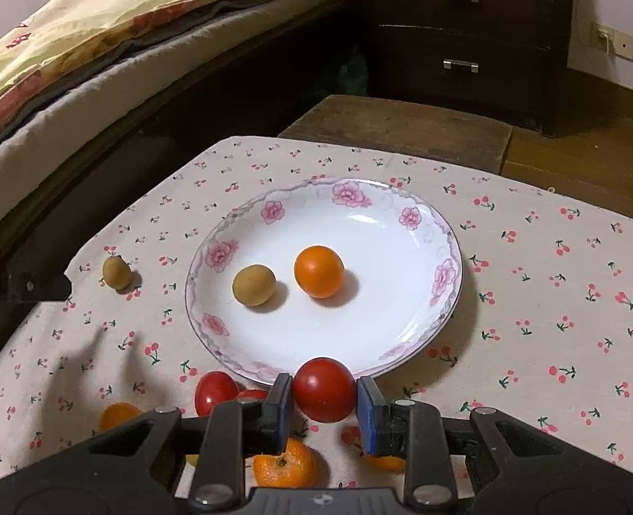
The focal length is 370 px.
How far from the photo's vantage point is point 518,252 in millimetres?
259

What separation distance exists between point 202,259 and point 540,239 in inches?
10.45

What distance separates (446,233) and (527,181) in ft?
2.112

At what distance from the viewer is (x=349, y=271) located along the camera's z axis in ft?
0.875

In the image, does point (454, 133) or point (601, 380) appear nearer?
point (601, 380)

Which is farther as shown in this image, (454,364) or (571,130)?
(571,130)

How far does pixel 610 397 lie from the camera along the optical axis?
0.166 metres

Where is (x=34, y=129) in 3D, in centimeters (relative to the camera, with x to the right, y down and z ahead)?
(-29.1, -14.2, 28.8)

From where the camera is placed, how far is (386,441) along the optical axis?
0.092 meters

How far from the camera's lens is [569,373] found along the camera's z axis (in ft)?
0.608

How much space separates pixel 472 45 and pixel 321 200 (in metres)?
0.784

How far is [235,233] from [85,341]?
159 millimetres

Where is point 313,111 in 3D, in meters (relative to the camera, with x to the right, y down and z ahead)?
(-0.005, -0.210, 0.506)

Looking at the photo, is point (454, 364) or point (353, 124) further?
point (353, 124)

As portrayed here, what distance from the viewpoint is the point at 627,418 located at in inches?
5.99

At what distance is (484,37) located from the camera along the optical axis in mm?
741

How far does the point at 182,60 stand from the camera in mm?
442
